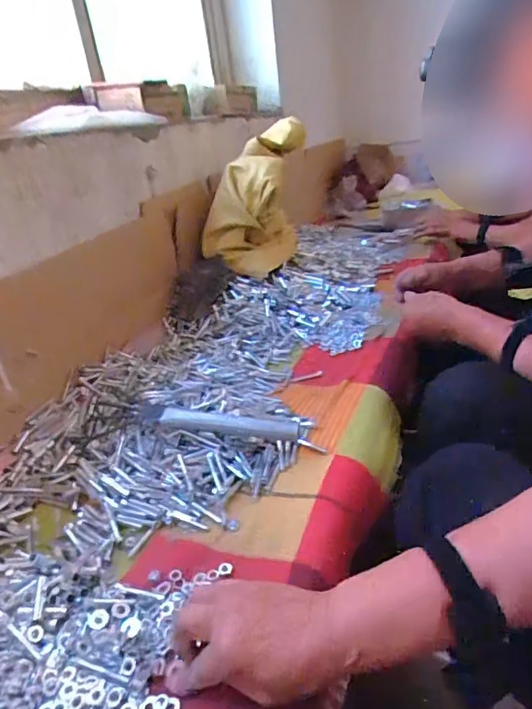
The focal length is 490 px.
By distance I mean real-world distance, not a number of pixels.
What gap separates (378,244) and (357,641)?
1.44 meters

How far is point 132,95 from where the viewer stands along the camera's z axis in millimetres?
1019

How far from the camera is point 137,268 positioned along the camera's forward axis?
0.99 metres

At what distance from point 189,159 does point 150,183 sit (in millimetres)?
378

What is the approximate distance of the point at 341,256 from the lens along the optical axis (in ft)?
4.83

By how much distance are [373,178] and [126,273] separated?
1.58 m

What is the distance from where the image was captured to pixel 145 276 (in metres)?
1.01

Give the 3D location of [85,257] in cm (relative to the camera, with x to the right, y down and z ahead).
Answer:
(-33.4, -18.0, 90.9)

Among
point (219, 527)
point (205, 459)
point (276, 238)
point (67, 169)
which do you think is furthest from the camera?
point (276, 238)

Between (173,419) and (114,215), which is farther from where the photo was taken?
(114,215)

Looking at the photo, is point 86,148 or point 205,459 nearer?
point 205,459

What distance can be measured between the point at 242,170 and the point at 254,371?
1.609ft

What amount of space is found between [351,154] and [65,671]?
2.15 m

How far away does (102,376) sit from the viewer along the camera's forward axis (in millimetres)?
838

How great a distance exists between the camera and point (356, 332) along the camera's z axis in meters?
0.99

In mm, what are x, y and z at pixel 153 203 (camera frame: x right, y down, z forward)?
(-230, -308, 1003)

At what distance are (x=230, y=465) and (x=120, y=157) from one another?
0.64 meters

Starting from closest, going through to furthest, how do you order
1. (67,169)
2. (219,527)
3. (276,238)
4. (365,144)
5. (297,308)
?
1. (219,527)
2. (67,169)
3. (297,308)
4. (276,238)
5. (365,144)

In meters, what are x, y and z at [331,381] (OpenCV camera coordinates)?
(0.114, 0.047, 0.849)

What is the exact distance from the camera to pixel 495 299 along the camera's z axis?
3.339ft

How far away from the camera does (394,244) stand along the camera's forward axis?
62.82 inches

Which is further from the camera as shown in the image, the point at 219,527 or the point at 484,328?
the point at 484,328

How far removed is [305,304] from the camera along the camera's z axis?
105.8 cm
